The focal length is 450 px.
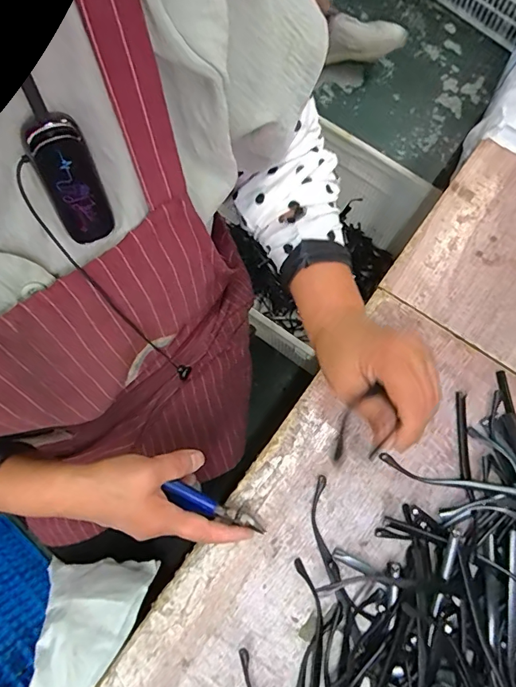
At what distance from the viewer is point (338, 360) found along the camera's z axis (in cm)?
32.0

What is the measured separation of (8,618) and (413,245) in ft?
3.172

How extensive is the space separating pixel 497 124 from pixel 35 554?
121.7 cm

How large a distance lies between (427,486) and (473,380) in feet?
0.337

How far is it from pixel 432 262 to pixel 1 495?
1.371 ft

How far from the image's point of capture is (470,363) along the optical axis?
411 millimetres

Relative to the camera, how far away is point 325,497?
389 millimetres

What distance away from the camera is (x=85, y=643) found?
402 mm

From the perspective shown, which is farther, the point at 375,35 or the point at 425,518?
the point at 375,35

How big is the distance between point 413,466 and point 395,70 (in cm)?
136.5

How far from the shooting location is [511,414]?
0.395m

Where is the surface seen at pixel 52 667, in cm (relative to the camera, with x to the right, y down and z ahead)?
(-18.2, 28.8, 39.9)

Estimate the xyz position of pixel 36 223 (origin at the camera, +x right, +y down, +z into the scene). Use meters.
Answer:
(-0.115, -0.062, 0.233)

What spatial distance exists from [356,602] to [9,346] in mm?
328

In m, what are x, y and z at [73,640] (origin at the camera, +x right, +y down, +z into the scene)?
(-0.167, 0.269, 0.408)

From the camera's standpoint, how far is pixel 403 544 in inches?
14.94

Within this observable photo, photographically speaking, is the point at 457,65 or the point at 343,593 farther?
the point at 457,65

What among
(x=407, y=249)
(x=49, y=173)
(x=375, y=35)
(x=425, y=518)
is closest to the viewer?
(x=49, y=173)

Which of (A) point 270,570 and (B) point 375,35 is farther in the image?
(B) point 375,35

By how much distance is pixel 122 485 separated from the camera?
33.6 cm

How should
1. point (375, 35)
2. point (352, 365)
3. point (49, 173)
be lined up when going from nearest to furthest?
point (49, 173) → point (352, 365) → point (375, 35)

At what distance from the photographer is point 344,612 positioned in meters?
0.369

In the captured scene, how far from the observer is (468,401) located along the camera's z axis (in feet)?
1.319
